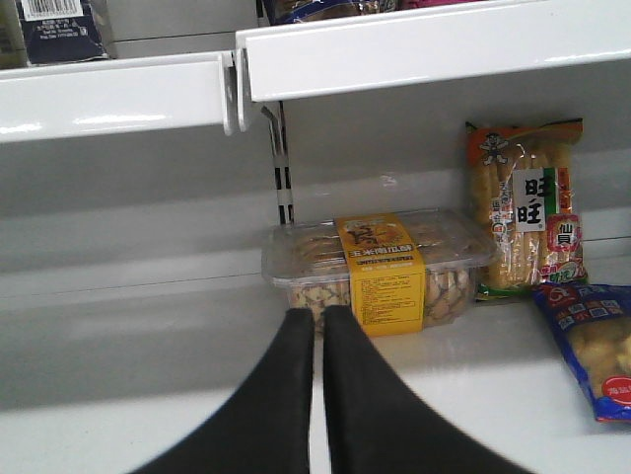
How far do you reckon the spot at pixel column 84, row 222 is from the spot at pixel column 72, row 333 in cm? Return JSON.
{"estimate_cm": 13.5}
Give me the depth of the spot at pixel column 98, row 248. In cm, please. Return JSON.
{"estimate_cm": 62.6}
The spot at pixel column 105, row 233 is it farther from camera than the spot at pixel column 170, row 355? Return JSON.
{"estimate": true}
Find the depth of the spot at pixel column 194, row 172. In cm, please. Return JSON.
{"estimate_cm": 59.4}
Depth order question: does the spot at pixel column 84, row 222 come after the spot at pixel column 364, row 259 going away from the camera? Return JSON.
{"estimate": true}
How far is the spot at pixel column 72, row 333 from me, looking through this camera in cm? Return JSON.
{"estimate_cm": 58.9}
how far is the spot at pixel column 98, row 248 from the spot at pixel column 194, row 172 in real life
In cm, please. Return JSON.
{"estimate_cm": 16.4}
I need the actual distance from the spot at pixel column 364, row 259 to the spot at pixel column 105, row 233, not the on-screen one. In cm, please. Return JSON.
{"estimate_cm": 34.3}
